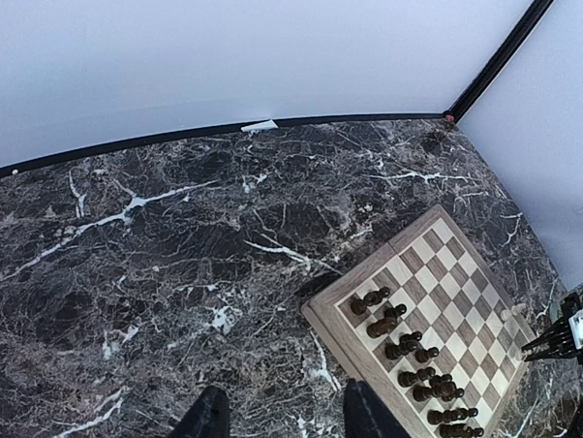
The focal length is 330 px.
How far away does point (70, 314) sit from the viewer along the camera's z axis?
26.0 centimetres

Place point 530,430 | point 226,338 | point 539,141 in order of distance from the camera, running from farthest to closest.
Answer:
point 539,141, point 530,430, point 226,338

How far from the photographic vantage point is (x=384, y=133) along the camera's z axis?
59.6 cm

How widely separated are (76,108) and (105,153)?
2.78 inches

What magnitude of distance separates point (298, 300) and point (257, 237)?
0.09 m

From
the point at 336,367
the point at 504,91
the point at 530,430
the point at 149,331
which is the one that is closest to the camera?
the point at 149,331

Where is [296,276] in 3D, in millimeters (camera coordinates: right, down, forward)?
(6, 65, 370)

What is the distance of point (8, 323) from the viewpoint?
0.23m

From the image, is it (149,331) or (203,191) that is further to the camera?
(203,191)

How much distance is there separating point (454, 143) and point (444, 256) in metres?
0.38

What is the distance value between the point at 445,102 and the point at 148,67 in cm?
71.4

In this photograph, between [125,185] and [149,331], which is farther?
[125,185]

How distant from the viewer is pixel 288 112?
53.4 cm

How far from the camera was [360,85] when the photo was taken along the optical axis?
21.92 inches

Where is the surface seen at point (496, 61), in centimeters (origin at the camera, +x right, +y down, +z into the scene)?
(51.0, -38.9, 65.3)

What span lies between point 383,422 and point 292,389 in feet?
0.85

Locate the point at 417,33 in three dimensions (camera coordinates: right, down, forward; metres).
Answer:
(0.225, -0.325, 0.494)

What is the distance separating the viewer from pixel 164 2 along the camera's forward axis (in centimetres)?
27.9

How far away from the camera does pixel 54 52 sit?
0.833 feet

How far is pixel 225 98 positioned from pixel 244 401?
38.3 centimetres

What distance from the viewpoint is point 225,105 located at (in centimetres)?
45.5

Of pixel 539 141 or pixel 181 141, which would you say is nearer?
pixel 181 141

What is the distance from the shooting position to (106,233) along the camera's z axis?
1.040ft
